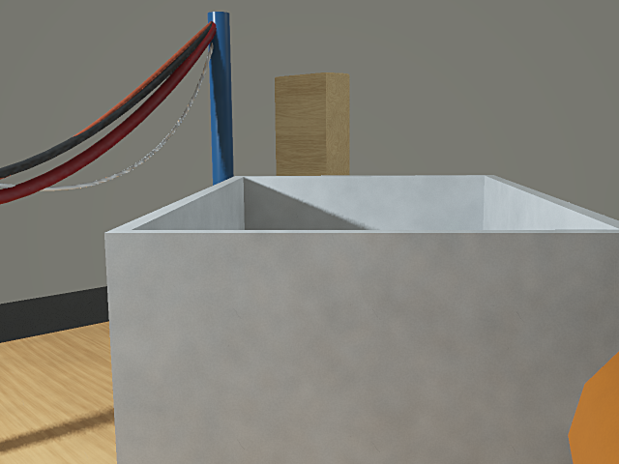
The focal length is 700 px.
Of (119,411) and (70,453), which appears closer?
(119,411)

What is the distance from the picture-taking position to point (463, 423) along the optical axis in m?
0.35

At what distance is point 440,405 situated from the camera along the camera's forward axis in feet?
1.13

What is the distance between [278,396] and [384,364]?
5.5cm

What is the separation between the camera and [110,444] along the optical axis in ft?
1.99

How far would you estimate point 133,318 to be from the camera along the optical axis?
1.144 ft

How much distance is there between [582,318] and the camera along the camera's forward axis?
33.4 cm

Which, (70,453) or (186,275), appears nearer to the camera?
(186,275)

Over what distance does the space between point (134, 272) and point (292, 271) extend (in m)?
0.08

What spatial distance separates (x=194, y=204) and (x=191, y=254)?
0.15 metres

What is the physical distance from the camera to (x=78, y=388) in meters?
0.74

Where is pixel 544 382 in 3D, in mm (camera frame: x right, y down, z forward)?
(114, 73, 340)

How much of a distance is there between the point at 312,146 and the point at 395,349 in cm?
176.4

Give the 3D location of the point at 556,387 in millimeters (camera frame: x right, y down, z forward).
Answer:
(120, 75, 340)

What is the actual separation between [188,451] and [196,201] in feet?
0.64

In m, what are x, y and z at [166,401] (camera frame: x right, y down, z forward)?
(-0.072, 0.086, 0.354)

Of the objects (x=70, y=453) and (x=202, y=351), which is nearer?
(x=202, y=351)

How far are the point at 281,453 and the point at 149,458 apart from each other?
2.69 inches

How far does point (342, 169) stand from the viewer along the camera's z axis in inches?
82.22

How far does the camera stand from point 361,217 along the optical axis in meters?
0.71

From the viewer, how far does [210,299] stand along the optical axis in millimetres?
345
